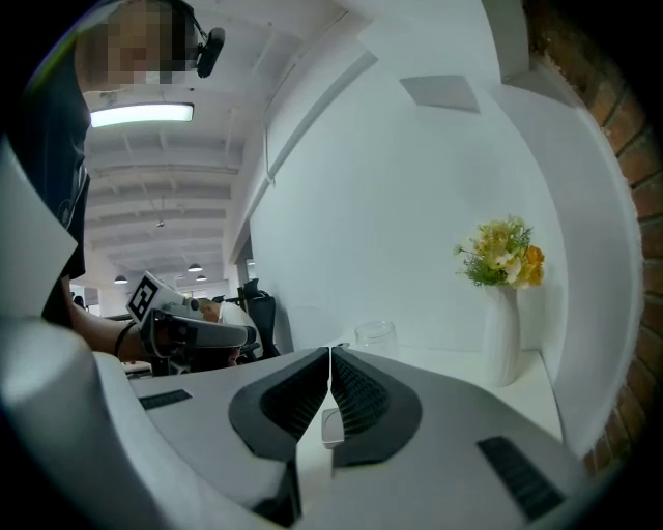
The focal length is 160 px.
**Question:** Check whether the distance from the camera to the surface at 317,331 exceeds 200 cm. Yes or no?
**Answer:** No

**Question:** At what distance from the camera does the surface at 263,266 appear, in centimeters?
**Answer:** Around 169.4 cm

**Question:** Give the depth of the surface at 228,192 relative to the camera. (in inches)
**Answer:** Around 123.3 in

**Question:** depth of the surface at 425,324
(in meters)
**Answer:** Around 0.472 m

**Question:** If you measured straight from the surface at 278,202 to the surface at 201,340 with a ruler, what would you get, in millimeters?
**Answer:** Around 1348 mm

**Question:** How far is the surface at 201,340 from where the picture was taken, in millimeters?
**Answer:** Around 131 mm

